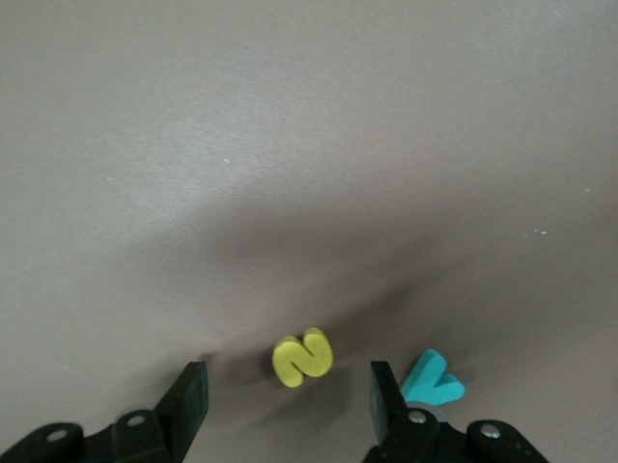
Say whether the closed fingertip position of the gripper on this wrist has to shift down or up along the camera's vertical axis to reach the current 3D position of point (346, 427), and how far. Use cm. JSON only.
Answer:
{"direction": "down", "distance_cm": 2.5}

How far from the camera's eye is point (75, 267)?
153 millimetres

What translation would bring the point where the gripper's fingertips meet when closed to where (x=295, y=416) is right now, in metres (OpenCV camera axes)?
(0.003, 0.019, 0.002)

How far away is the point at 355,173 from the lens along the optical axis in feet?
0.519

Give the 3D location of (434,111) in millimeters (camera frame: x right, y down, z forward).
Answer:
(52, -53, 158)

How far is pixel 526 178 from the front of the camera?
16.4cm

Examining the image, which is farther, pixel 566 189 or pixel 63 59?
pixel 566 189

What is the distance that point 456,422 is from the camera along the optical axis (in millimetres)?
173

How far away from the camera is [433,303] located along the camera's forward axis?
0.167m

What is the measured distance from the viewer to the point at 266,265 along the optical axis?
0.159m

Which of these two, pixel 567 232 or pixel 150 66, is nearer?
pixel 150 66

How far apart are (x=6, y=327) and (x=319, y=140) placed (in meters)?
0.151

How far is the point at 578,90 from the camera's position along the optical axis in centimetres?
16.2

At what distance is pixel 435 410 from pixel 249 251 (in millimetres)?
112

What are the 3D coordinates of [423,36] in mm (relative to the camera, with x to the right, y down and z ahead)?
(47, -83, 155)

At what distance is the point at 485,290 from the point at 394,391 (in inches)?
2.74

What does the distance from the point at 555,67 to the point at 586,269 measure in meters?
0.092

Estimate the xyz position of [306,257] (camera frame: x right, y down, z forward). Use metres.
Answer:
(-0.002, 0.009, 0.160)

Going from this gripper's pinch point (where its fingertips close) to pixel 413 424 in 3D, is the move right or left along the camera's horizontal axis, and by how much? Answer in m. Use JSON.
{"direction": "right", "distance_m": 0.040}

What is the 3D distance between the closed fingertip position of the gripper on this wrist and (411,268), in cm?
7.2

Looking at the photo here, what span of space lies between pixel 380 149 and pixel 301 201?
40 mm

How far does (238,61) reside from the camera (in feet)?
0.493

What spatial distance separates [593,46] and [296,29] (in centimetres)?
12.9

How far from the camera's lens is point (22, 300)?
0.153 meters
